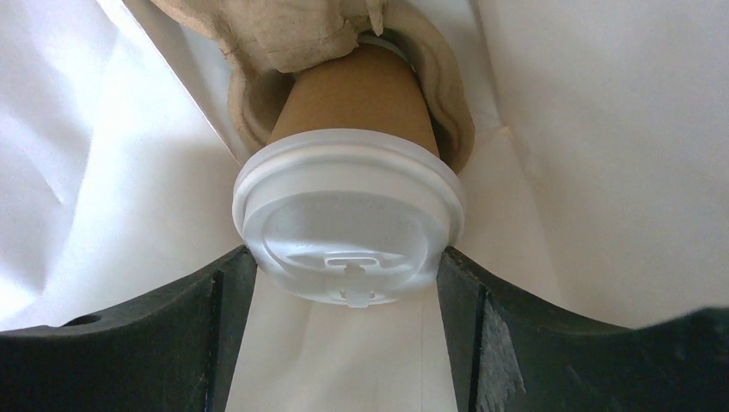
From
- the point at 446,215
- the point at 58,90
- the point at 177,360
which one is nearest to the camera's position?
the point at 177,360

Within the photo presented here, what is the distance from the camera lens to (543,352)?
0.06 metres

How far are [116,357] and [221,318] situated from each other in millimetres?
47

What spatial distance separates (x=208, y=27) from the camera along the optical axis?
146 millimetres

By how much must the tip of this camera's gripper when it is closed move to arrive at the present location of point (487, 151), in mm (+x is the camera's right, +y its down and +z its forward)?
(79, -52, 67)

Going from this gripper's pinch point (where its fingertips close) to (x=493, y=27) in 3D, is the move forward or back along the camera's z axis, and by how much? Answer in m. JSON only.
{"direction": "forward", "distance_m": 0.027}

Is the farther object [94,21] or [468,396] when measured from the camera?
[94,21]

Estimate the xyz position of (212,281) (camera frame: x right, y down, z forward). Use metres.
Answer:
(-0.043, 0.020, 0.104)

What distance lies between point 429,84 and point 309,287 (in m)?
0.11

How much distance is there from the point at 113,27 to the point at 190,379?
189 millimetres

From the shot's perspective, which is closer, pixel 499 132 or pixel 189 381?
pixel 189 381

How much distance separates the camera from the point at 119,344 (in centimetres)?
6.3

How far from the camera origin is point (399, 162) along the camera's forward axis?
0.12m

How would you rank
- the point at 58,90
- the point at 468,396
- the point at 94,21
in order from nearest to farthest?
the point at 468,396 < the point at 94,21 < the point at 58,90

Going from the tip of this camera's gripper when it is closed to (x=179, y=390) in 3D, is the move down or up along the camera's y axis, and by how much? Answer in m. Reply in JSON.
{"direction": "down", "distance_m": 0.024}

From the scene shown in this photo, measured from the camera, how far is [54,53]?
202 millimetres

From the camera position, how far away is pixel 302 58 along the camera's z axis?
16.0 centimetres

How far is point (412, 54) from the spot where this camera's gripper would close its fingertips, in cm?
10.1

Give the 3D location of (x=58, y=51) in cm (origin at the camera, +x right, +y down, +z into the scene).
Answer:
(-16.7, -8.7, 20.1)

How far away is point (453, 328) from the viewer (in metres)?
0.12

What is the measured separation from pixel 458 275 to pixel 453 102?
0.345 feet

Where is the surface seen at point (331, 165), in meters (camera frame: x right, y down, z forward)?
(-0.010, -0.013, 0.113)

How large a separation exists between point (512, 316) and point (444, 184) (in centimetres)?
5.6

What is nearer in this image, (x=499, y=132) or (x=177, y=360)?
(x=177, y=360)

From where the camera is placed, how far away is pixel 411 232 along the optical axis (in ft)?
0.41

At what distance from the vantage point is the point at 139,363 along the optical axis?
0.07 m

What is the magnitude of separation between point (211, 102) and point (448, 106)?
0.14 metres
